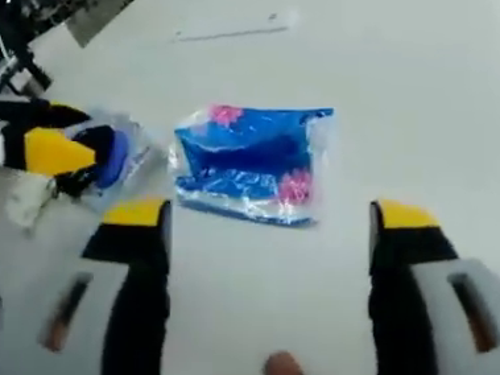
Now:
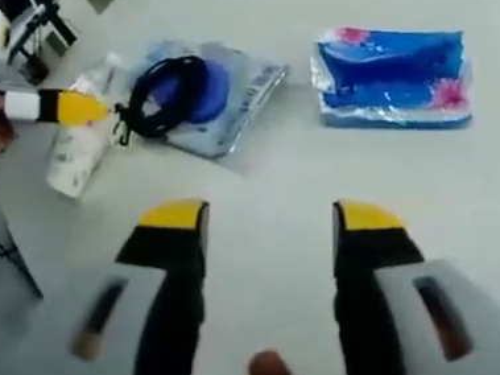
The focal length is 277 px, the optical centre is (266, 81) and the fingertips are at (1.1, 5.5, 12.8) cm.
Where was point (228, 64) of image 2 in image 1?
[130, 136]
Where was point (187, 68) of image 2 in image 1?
[99, 138]
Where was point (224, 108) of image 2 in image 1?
[117, 179]
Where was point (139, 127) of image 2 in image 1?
[63, 186]
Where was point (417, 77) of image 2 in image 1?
[268, 166]
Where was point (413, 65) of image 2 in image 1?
[260, 155]
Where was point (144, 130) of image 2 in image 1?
[67, 188]
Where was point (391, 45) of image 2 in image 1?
[258, 126]
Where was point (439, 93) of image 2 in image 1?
[284, 188]
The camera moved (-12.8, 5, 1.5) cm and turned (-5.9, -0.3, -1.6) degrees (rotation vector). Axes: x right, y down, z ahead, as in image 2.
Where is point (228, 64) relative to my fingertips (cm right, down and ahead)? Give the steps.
Match in image 1: (130, 136)
Lens distortion: too large to triangulate
Estimated depth ~ 30.0 cm
Right of the camera ~ -4.1 cm
Down from the camera ~ -2.0 cm
Offset = (right, down, depth) - fingertips = (-4.1, -2.0, 30.0) - (1.1, 5.5, 12.8) = (-5.2, -7.5, 17.2) cm
Between the fingers? no
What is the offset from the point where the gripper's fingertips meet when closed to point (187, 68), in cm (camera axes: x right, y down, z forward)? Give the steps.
Match in image 1: (99, 138)
Lens distortion: too large to triangulate
Estimated depth ~ 29.9 cm
Right of the camera ~ -8.7 cm
Down from the camera ~ -1.5 cm
Offset = (right, down, depth) - fingertips = (-8.7, -1.5, 29.9) - (1.1, 5.5, 12.8) = (-9.8, -7.0, 17.1) cm
Between the fingers? no
